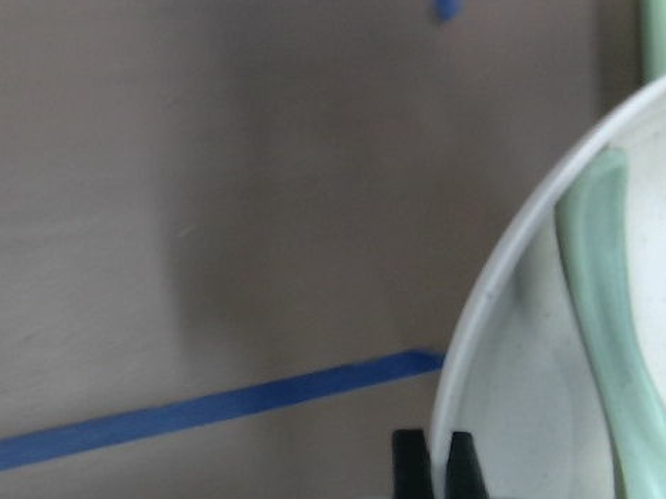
What's the camera depth reading for the surface at (224, 139), in cm?

23.0 cm

For this image, determine the depth of the surface at (642, 285). Use cm.

18.4 cm

Please tell me the depth of the surface at (529, 284) as seen from the camera. Use cm.

17.5 cm

What's the distance to the surface at (119, 351) from the camera position, in cm?

22.8 cm

What's the distance from my viewpoint to the surface at (291, 248), in cm?

23.8 cm

What's the distance to the surface at (581, 381) from the camera position, in cm?

18.4 cm

